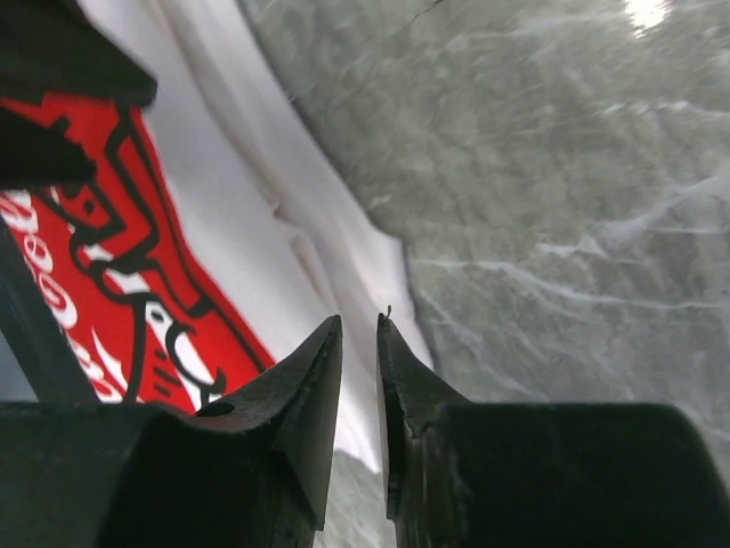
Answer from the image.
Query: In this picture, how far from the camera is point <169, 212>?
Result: Around 7.7in
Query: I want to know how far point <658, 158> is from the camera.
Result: Around 5.1in
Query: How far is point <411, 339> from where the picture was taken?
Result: Around 7.6in
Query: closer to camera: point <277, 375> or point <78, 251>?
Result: Point <277, 375>
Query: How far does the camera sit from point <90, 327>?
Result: Around 9.9in
